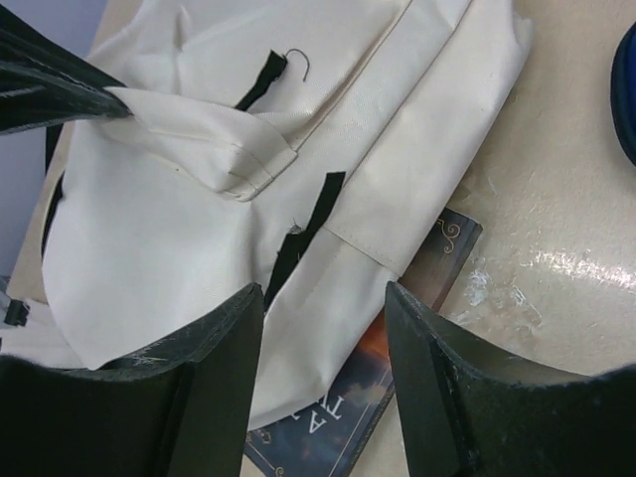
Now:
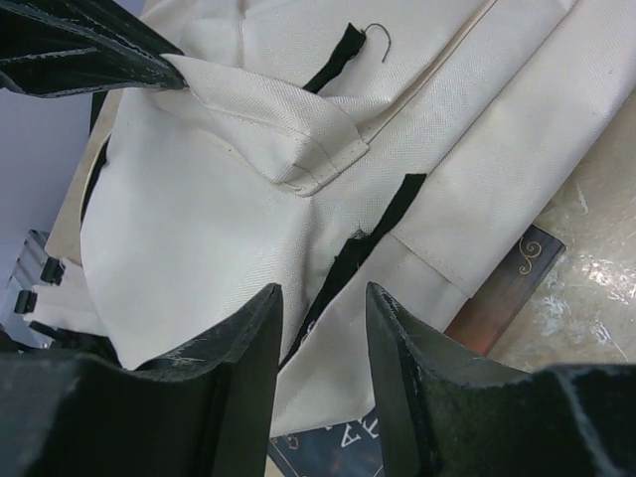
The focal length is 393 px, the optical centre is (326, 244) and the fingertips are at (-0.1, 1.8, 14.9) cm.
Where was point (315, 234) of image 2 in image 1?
[258, 234]
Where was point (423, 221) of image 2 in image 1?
[351, 213]
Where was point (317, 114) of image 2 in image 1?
[247, 129]
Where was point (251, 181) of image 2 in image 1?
[199, 194]
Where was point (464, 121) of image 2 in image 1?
[378, 125]
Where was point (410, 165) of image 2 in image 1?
[334, 166]
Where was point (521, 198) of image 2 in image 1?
[432, 186]
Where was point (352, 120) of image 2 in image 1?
[279, 132]
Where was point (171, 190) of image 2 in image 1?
[130, 213]
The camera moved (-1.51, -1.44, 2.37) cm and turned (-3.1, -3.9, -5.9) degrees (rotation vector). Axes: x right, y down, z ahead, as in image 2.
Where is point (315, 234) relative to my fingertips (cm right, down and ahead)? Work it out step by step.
In image 1: (258, 234)
Lens distortion: small
With the camera's turn undone = (258, 234) rotated by (3.1, 3.9, 5.9) degrees = (288, 207)
Disparity in x = 288 − 315 = -27 px
Pixels from centre = 288 − 326 = -38 px
Depth = (focal length × move right − pixels from centre × move ahead) / disparity = (393 × (-1.51) − (-38) × 2.37) / (-27) = (-593.43 − (-90.06)) / (-27) = -503.37 / (-27) = 18.6 cm
Right of the camera = (x − centre x) × depth / focal length = (315 − 326) × 18.6 / 393 = -0.5 cm
Down from the camera = (y − centre y) × depth / focal length = (234 − 244) × 18.6 / 393 = -0.5 cm
Offset = (right, down, depth) − fingertips = (-0.5, -0.5, 18.6) − (-0.1, 1.8, 14.9) = (-0.4, -2.3, 3.7) cm
Would closing now pinch that exact spot? no
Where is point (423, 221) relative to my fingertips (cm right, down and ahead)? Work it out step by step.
In image 1: (351, 213)
Lens distortion: small
With the camera's turn undone = (351, 213) rotated by (3.1, 3.9, 5.9) degrees = (382, 195)
Disparity in x = 382 − 423 = -41 px
Pixels from centre = 382 − 326 = 56 px
Depth = (focal length × move right − pixels from centre × move ahead) / disparity = (393 × (-1.51) − 56 × 2.37) / (-41) = (-593.43 − 132.72) / (-41) = -726.15 / (-41) = 17.7 cm
Right of the camera = (x − centre x) × depth / focal length = (423 − 326) × 17.7 / 393 = 4.4 cm
Down from the camera = (y − centre y) × depth / focal length = (221 − 244) × 17.7 / 393 = -1.0 cm
Offset = (right, down, depth) − fingertips = (4.4, -1.0, 17.7) − (-0.1, 1.8, 14.9) = (4.5, -2.8, 2.8) cm
Would closing now pinch that exact spot? no
